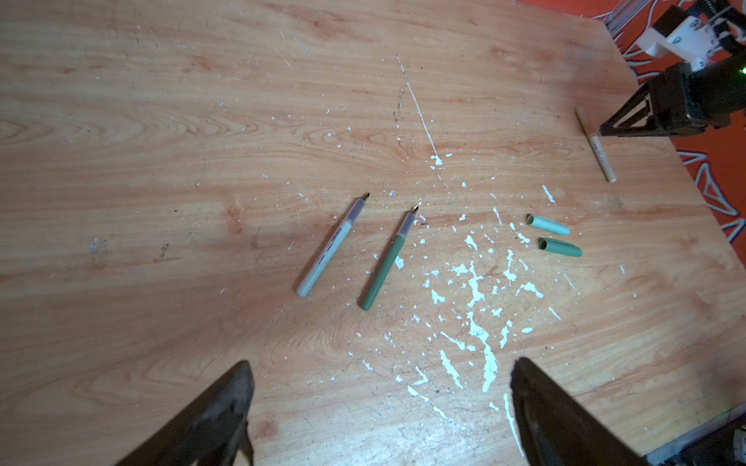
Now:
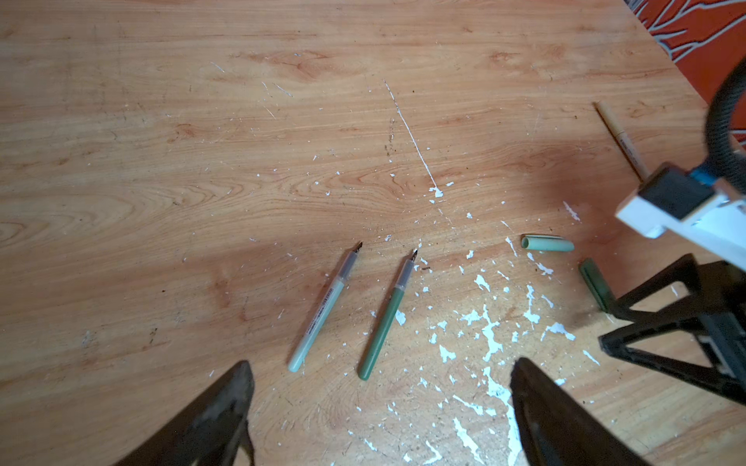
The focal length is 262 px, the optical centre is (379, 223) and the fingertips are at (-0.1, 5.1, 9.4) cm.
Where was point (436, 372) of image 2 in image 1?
[428, 311]
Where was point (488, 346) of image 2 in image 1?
[472, 295]
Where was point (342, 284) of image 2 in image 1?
[349, 227]
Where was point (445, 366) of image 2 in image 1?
[436, 307]
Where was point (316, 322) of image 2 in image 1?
[325, 255]
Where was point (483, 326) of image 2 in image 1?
[470, 278]
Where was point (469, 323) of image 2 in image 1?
[458, 274]
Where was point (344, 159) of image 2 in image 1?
[355, 117]
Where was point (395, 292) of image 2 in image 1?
[397, 240]
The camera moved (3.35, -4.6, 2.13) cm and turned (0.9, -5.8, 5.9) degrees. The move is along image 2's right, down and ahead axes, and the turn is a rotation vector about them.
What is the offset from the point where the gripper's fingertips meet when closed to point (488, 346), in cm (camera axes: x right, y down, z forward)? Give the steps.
Same point in image 1: (472, 295)
Lens distortion: small
Corrected for the turn = (472, 295) rotated by (-0.9, 5.8, -5.9) degrees = (511, 291)
Shift in y = 291 − 346 = -55 px
Pixels from centre = 291 − 223 = 68 px
Depth = (focal length × move down − pixels from centre × move ahead) / shift = (262 × (-4.6) − 68 × 2.13) / (-55) = (-1205.2 − 144.84) / (-55) = -1350.04 / (-55) = 24.5 cm
Right of the camera ≈ 10.2 cm
Down from the camera ≈ 10.8 cm
From the fingertips = (right, down, depth) − fingertips = (10.2, 10.8, 24.5) − (-0.1, 5.1, 9.4) = (10.3, 5.7, 15.1) cm
Between the fingers? no
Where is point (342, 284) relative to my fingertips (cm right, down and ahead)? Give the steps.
Same point in image 1: (349, 227)
Lens distortion: small
Corrected for the turn = (349, 227) rotated by (-0.9, 5.8, -5.9) degrees = (376, 233)
Shift in y = 233 − 284 = -51 px
Pixels from centre = 233 − 223 = 10 px
Depth = (focal length × move down − pixels from centre × move ahead) / shift = (262 × (-4.6) − 10 × 2.13) / (-51) = (-1205.2 − 21.3) / (-51) = -1226.5 / (-51) = 24.0 cm
Right of the camera ≈ -3.4 cm
Down from the camera ≈ 5.3 cm
From the fingertips = (right, down, depth) − fingertips = (-3.4, 5.3, 24.0) − (-0.1, 5.1, 9.4) = (-3.3, 0.2, 14.6) cm
Between the fingers? no
